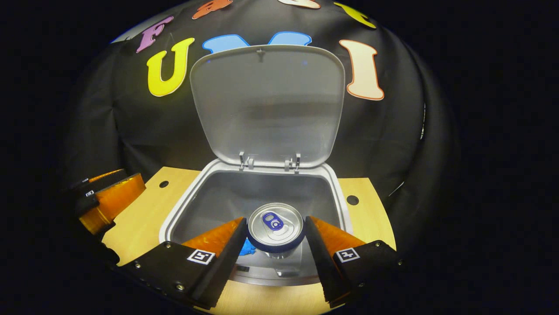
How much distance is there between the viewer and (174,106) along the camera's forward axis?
380 millimetres

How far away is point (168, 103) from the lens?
368mm

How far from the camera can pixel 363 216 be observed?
0.40 metres

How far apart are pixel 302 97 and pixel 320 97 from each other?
0.82 inches

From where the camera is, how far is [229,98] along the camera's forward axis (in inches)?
5.71

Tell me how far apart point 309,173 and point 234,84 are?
0.17 metres

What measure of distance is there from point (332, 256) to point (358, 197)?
52.0cm

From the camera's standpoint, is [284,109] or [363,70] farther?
[363,70]

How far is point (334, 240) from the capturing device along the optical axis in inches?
3.36

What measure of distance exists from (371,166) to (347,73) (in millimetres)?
467

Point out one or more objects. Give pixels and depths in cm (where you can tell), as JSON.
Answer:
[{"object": "white desktop bin", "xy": [174, 214], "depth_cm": 12.1}, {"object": "pop can", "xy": [275, 227]}]

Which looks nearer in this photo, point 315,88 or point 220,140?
point 315,88

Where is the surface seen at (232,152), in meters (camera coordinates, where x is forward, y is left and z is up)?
(0.209, 0.070, 0.015)

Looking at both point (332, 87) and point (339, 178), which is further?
point (339, 178)

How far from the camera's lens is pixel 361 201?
465 millimetres

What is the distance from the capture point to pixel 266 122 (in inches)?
6.70

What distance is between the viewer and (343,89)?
12.8 cm

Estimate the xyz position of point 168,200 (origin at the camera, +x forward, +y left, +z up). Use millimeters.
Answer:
(411, 435, -177)
